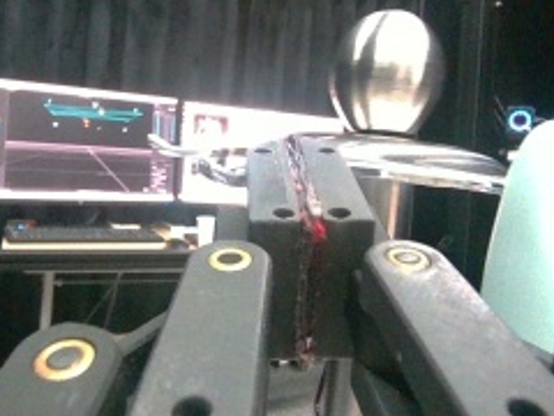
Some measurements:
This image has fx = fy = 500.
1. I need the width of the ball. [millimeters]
29 mm
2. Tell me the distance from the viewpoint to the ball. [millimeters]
137 mm
